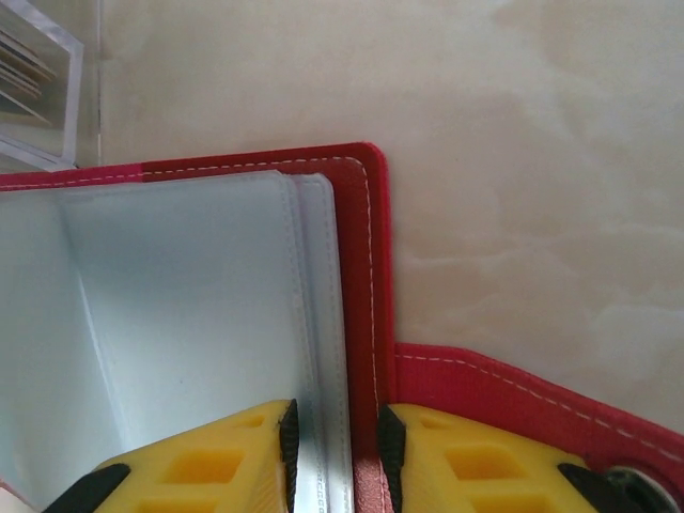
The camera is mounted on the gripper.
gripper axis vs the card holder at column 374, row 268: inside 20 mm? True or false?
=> false
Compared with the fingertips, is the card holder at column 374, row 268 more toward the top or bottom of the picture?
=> top
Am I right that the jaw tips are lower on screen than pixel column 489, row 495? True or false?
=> false
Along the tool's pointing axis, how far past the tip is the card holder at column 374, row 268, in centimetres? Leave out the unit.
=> 0.6
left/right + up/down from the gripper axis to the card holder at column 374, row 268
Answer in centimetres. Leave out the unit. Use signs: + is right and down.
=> (0.6, -3.5)
